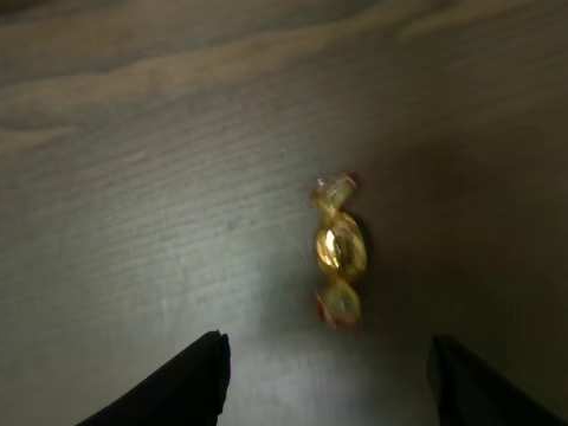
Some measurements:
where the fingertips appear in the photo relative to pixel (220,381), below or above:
above
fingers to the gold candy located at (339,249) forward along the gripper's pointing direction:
5 cm
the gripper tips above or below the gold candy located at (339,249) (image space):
below
